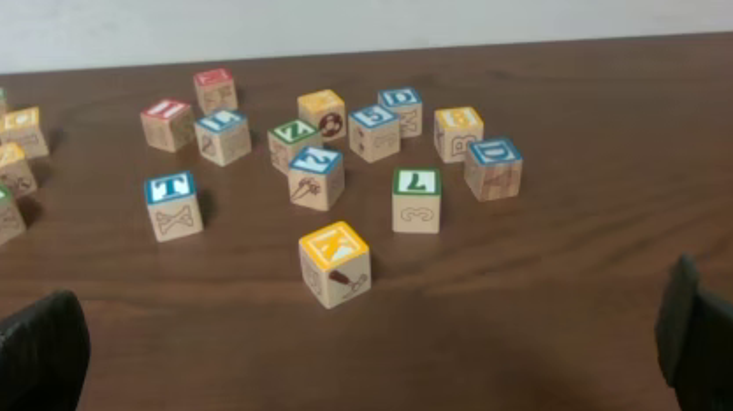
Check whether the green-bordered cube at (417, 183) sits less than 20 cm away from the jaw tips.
No
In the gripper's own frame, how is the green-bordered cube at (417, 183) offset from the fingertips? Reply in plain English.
The gripper should go 3.0 cm to the right, 10.5 cm down and 24.3 cm forward.
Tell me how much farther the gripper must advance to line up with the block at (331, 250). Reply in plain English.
Something like 18.5 cm.
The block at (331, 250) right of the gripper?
No
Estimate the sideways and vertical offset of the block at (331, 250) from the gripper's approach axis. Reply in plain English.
To center the block at (331, 250) on the tool axis, the gripper moves 2.1 cm to the left and 11.4 cm down.
